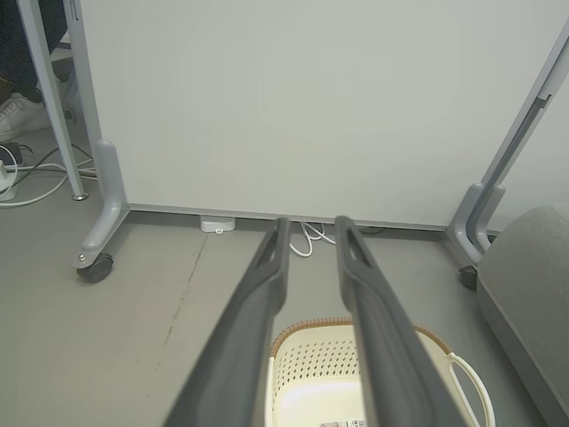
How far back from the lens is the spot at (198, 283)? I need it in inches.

Depth: 26.9 inches.

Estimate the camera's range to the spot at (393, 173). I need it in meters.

Estimated at 0.731 meters.

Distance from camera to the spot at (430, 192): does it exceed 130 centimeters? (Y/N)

N

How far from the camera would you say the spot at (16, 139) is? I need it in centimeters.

114.8 centimeters from the camera.

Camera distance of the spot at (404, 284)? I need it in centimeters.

It's roughly 74.1 centimeters from the lens.

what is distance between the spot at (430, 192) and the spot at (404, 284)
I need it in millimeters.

About 266 millimeters.

